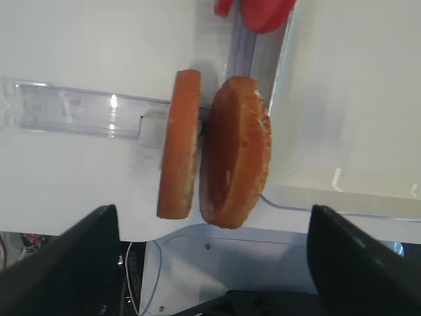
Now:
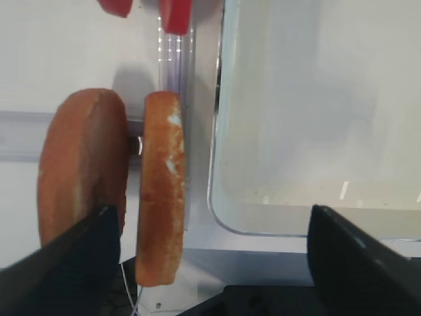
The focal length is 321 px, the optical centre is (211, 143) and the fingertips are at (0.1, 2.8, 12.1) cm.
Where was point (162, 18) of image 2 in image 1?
[249, 21]
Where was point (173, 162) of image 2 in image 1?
[262, 121]
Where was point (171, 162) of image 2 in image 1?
[260, 121]
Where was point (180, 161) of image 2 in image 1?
[267, 121]
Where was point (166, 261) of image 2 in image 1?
[250, 196]
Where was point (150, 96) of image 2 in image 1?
[234, 78]
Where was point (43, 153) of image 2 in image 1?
[171, 107]
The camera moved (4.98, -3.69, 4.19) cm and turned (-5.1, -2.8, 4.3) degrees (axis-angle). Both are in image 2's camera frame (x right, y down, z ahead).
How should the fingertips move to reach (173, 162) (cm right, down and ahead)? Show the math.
Match in image 1: (262, 121)
Lens distortion: small
With the camera's turn undone = (262, 121) rotated by (5.1, 2.8, -4.3) degrees = (276, 87)
Disparity in x = 276 - 173 = 103 px
Pixels from centre = 276 - 211 = 65 px
Depth = (focal length · move right - pixels from centre · move ahead) / disparity = (321 · 4.98 - 65 · 4.19) / 103 = (1598.58 - 272.35) / 103 = 1326.23 / 103 = 12.9 cm
Right of the camera = (x - centre x) · depth / focal length = (173 - 211) · 12.9 / 321 = -1.5 cm
Down from the camera = (y - centre y) · depth / focal length = (162 - 143) · 12.9 / 321 = 0.8 cm
From the fingertips = (right, down, depth) - fingertips = (-1.5, 0.8, 12.9) - (0.1, 2.8, 12.1) = (-1.6, -2.0, 0.8) cm
Is that point where the fingertips would close? maybe
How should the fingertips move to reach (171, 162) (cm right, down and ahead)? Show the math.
Match in image 1: (260, 121)
Lens distortion: small
With the camera's turn undone = (260, 121) rotated by (5.1, 2.8, -4.3) degrees = (274, 87)
Disparity in x = 274 - 171 = 103 px
Pixels from centre = 274 - 211 = 63 px
Depth = (focal length · move right - pixels from centre · move ahead) / disparity = (321 · 4.98 - 63 · 4.19) / 103 = (1598.58 - 263.97) / 103 = 1334.61 / 103 = 13.0 cm
Right of the camera = (x - centre x) · depth / focal length = (171 - 211) · 13.0 / 321 = -1.6 cm
Down from the camera = (y - centre y) · depth / focal length = (162 - 143) · 13.0 / 321 = 0.8 cm
From the fingertips = (right, down, depth) - fingertips = (-1.6, 0.8, 13.0) - (0.1, 2.8, 12.1) = (-1.7, -2.0, 0.9) cm
Is that point where the fingertips would close? no
